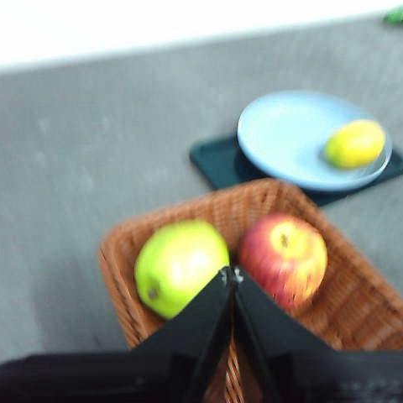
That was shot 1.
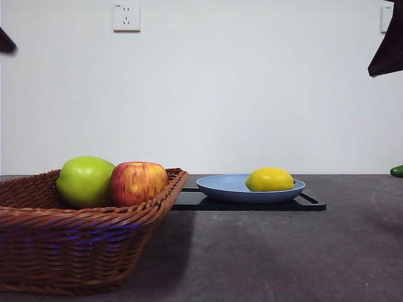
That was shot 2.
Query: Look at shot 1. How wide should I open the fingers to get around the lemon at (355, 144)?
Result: 0.076 metres
